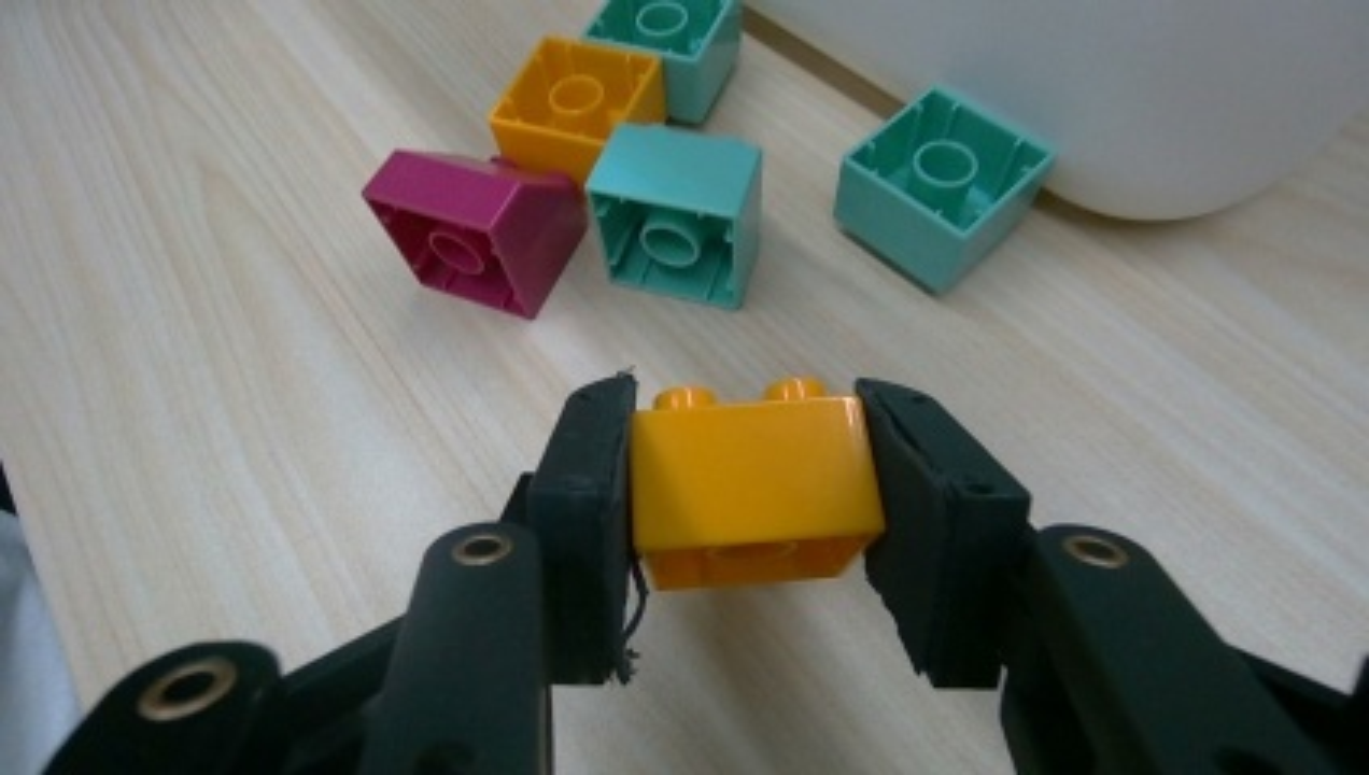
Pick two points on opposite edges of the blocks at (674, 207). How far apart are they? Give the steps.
Actual size ≈ 3.6 cm
Edges: (658, 292), (689, 130)
Size in the image = √((689 − 658)² + (292 − 130)²) = 165 px
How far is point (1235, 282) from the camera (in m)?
0.152
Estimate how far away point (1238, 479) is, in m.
0.132
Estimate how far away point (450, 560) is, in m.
0.067
